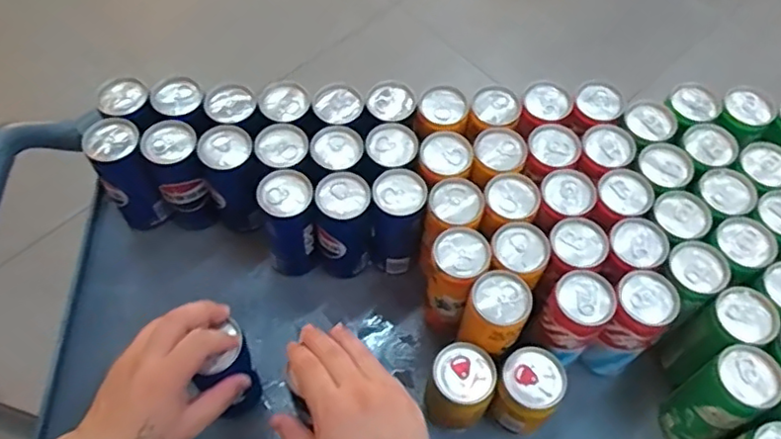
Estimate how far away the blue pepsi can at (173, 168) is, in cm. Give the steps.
Opposite edges: (164, 120), (193, 230)
Real span ≈ 12.6 cm
Apparent span = √((193 − 164)² + (230 − 120)²) = 114 px
Focal length ≈ 620 px
Distance from the camera = focal length × real span ÷ apparent span = 620 × 12.6 ÷ 114 = 68.5 cm
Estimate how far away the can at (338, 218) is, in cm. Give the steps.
Opposite edges: (342, 171), (342, 278)
Real span ≈ 11.4 cm
Apparent span = 278 − 171 = 107 px
Distance from the camera = focal length × real span ÷ apparent span = 620 × 11.4 ÷ 107 = 66.1 cm
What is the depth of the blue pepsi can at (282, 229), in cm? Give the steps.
Opposite edges: (284, 169), (287, 275)
Real span ≈ 11.4 cm
Apparent span = √((287 − 284)² + (275 − 169)²) = 106 px
Distance from the camera = focal length × real span ÷ apparent span = 620 × 11.4 ÷ 106 = 66.7 cm
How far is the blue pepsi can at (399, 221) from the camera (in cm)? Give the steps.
Opposite edges: (399, 168), (399, 274)
Real span ≈ 11.4 cm
Apparent span = 274 − 168 = 106 px
Distance from the camera = focal length × real span ÷ apparent span = 620 × 11.4 ÷ 106 = 66.7 cm
